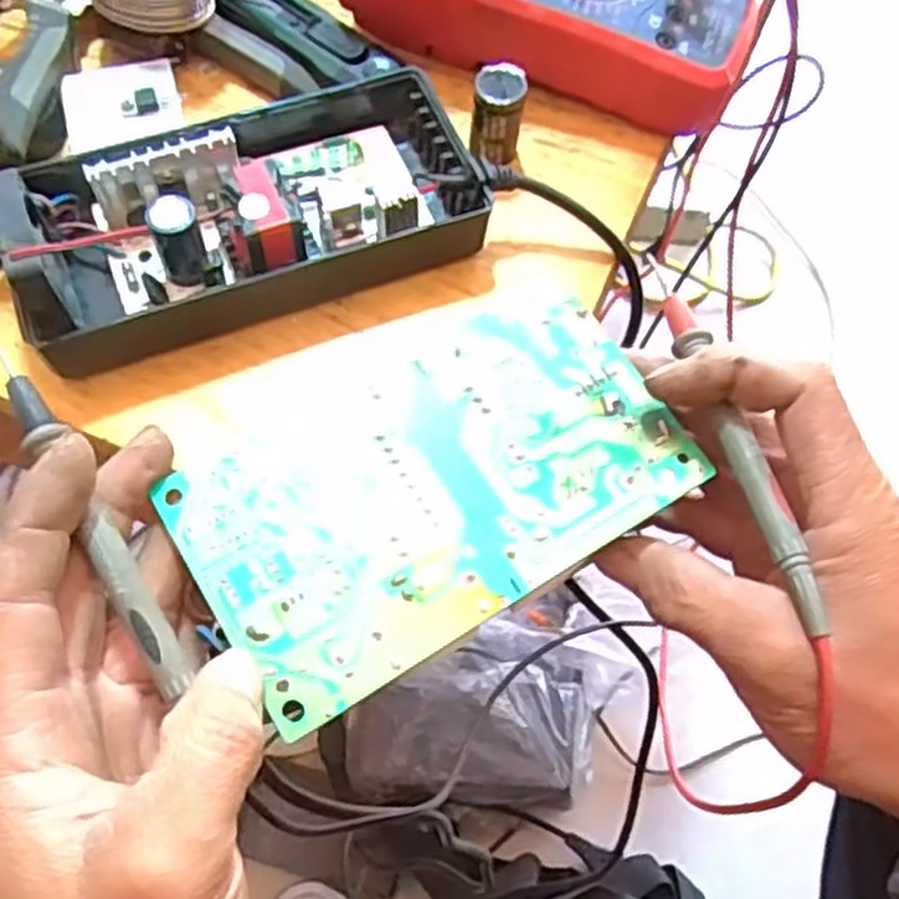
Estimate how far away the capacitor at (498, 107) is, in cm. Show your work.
Opposite edges: (506, 62), (489, 163)
Physical size ≈ 4.4 cm
Size in the image = √((506 - 489)² + (163 - 62)²) = 102 px
Focal length ≈ 890 px
Distance from the camera = focal length · physical size / size in the image = 890 · 4.4 / 102 = 38.4 cm
